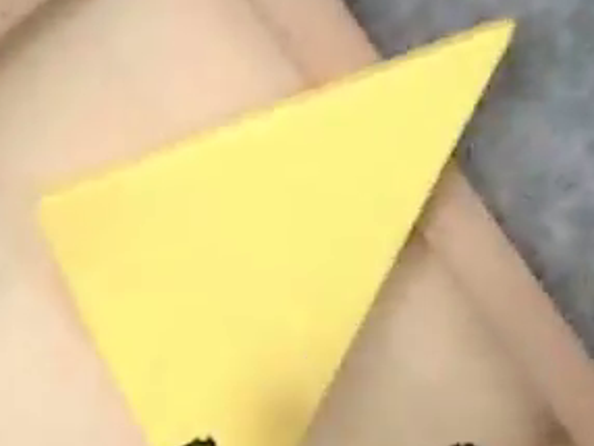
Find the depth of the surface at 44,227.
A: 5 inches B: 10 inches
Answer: A
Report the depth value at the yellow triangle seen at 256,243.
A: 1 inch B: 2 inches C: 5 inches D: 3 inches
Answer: C
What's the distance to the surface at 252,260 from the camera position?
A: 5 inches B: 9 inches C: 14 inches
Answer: A
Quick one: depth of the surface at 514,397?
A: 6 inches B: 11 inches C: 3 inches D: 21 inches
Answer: A
